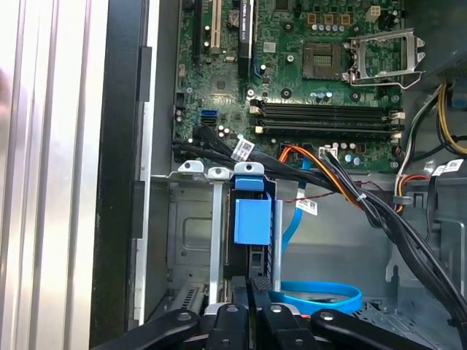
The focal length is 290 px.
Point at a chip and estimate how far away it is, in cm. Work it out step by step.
Position in the image: (322, 56)
Opposite edges: (302, 60), (340, 62)
Apparent size = √((340 − 302)² + (62 − 60)²) = 38 px
Physical size ≈ 4.0 cm
Distance from the camera = focal length × physical size ÷ apparent size = 290 × 4.0 ÷ 38 = 30.5 cm
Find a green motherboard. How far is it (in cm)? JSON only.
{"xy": [299, 62], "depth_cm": 31.5}
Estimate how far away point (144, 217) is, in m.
0.159
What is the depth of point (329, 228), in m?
0.326
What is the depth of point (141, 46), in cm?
15.9
